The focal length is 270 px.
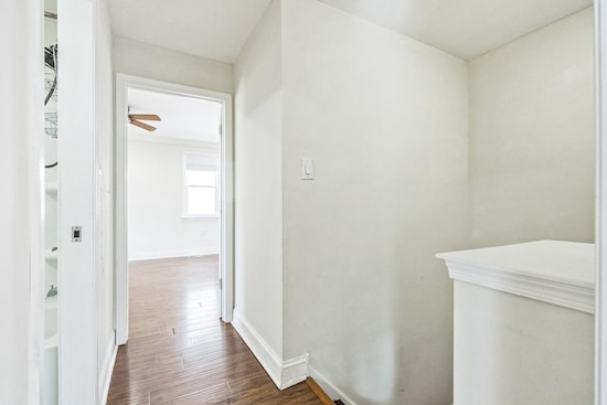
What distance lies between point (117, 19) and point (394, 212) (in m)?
2.42

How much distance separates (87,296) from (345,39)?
6.77ft

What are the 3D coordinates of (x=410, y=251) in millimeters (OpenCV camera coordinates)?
(822, 379, 2099)

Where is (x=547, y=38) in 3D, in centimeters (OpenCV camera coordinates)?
(183, -123, 208)

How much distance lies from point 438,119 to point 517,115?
59cm

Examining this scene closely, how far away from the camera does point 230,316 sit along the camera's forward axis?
2.43m

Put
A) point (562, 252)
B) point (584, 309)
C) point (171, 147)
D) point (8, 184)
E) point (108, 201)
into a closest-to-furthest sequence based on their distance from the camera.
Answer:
point (8, 184) < point (584, 309) < point (562, 252) < point (108, 201) < point (171, 147)

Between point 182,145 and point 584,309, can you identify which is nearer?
point 584,309

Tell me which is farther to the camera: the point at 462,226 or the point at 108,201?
the point at 462,226

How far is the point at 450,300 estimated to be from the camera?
7.75 feet

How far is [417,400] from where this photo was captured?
6.84 ft

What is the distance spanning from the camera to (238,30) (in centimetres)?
202

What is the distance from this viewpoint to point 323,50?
68.5 inches

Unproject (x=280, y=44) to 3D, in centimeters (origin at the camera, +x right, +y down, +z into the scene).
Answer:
(-14, -93, 161)

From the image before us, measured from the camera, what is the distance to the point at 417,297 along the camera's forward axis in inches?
83.8

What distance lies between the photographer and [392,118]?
205 cm

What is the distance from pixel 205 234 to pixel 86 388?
15.8 ft

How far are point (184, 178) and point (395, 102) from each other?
191 inches

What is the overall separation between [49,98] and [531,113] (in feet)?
10.8

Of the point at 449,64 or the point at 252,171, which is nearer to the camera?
the point at 252,171

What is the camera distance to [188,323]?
241 cm

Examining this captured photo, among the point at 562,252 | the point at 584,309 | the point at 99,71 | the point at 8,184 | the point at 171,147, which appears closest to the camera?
the point at 8,184

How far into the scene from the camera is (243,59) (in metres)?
2.23
